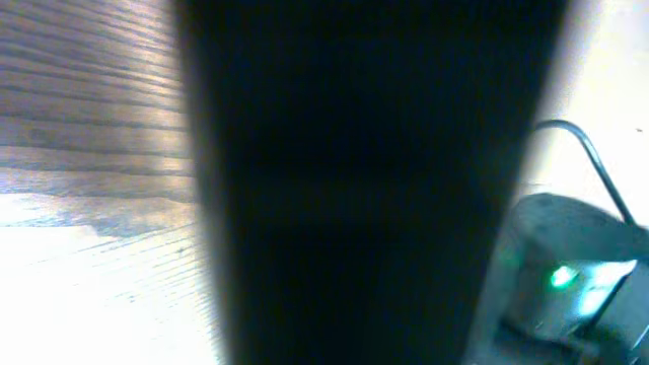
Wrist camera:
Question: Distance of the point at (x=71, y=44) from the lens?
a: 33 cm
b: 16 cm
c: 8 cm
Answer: b

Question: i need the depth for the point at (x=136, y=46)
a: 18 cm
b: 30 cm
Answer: a

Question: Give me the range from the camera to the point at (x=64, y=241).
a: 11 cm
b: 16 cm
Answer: b

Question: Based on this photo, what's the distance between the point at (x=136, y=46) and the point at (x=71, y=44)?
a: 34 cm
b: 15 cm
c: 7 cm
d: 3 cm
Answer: d

